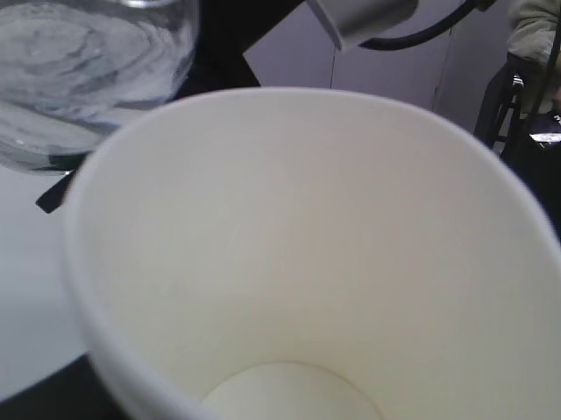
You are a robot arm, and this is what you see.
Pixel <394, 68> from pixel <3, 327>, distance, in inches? 52.6
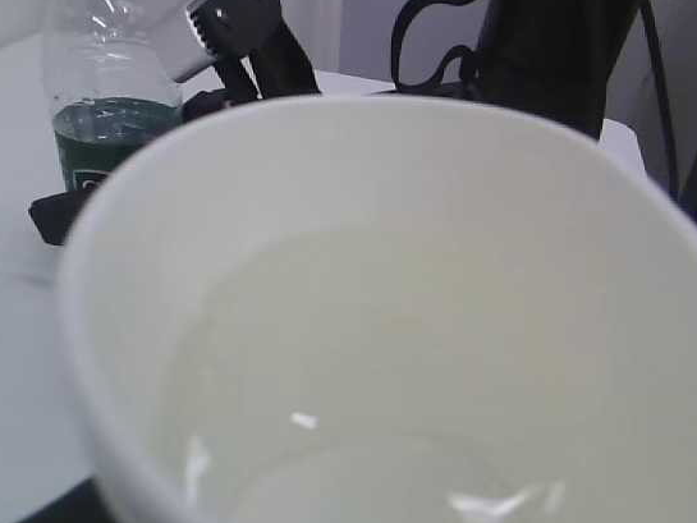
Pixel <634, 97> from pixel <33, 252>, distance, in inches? 53.0
